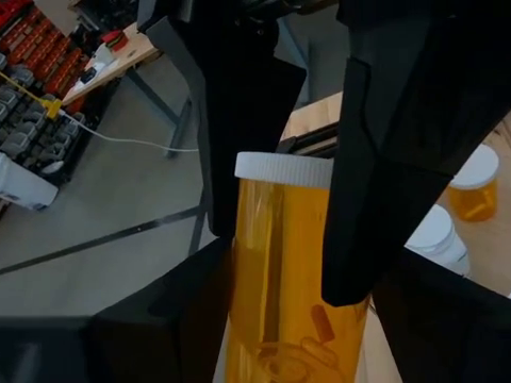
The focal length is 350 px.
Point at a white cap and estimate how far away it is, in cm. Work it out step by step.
Location: (478, 171)
Edges: (465, 189), (494, 151)
Apparent span = √((494 − 465)² + (189 − 151)²) = 48 px
True span ≈ 4.0 cm
Distance from the camera = focal length × true span / apparent span = 350 × 4.0 / 48 = 29.2 cm
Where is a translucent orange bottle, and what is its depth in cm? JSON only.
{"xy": [296, 335], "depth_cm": 8.9}
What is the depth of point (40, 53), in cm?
404.7
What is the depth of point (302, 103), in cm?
231.2
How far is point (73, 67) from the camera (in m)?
4.303
